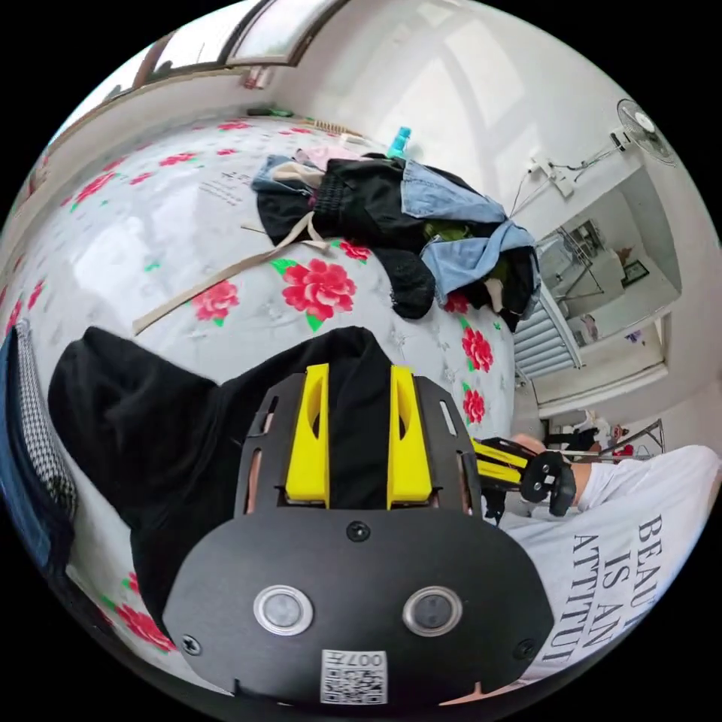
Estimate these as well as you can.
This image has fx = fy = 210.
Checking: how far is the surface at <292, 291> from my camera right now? 18.0 in
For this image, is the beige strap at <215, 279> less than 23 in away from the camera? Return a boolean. true
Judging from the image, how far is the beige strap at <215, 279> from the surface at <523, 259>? 45.3 in
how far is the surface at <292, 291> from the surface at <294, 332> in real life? 4.2 in
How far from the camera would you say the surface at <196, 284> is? 14.0 in
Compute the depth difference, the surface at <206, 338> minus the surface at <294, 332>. -3.6 in
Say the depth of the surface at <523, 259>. 28.7 in
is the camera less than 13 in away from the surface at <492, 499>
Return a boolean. false
